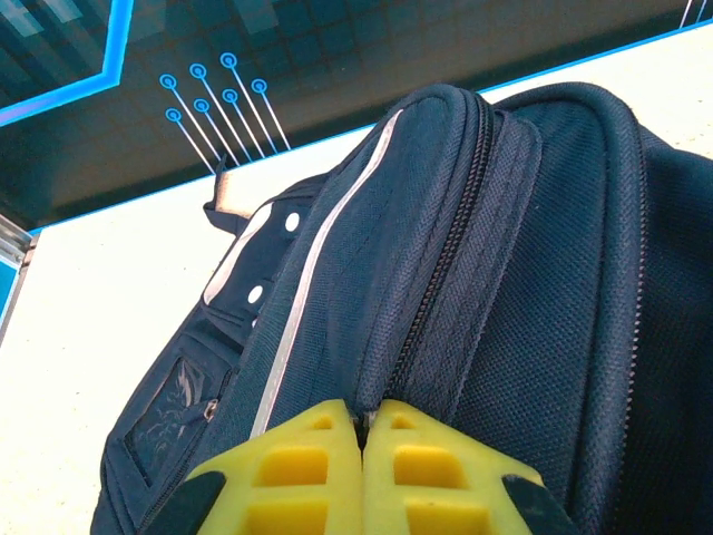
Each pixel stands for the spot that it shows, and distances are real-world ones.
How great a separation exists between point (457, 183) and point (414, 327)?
34 mm

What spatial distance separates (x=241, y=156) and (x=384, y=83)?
0.211 metres

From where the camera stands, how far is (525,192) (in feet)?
0.333

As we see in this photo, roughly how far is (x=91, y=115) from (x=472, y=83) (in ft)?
1.519

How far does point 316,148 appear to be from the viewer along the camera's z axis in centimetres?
55.0

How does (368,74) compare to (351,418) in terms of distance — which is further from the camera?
(368,74)

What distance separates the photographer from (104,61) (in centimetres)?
45.9

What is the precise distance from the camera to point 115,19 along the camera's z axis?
0.429 metres

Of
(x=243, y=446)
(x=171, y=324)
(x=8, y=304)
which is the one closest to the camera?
(x=243, y=446)

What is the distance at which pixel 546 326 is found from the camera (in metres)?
0.089

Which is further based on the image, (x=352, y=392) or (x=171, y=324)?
(x=171, y=324)

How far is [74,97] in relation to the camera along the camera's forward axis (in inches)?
19.08

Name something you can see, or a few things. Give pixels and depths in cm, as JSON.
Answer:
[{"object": "student bag", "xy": [524, 279], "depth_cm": 9.6}]

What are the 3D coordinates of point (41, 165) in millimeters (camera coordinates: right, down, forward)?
(-404, -130, 550)

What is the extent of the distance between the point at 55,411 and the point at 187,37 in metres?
0.409

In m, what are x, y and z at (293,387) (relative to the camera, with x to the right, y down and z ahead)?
(-0.017, 0.033, 0.121)

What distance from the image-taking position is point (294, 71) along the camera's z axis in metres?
0.499

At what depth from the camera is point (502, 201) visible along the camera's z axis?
10.1cm
